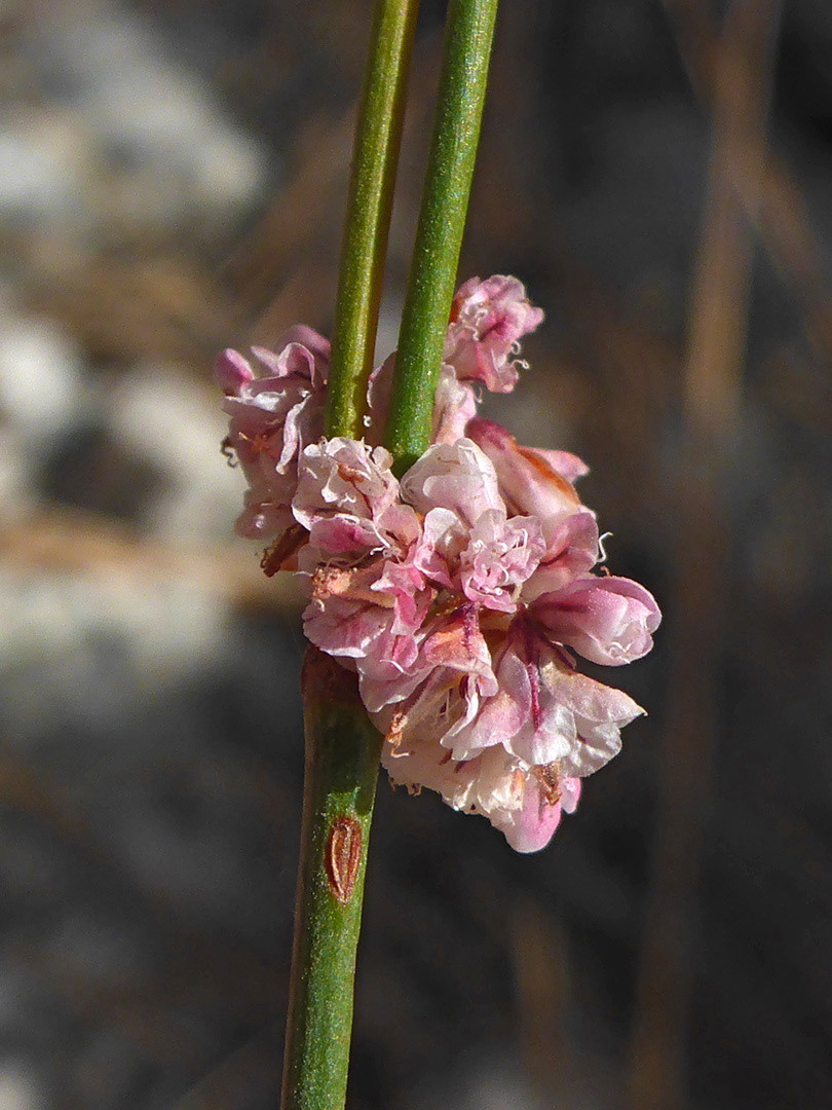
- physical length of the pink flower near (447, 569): 13 mm.
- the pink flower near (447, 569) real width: 7 mm.
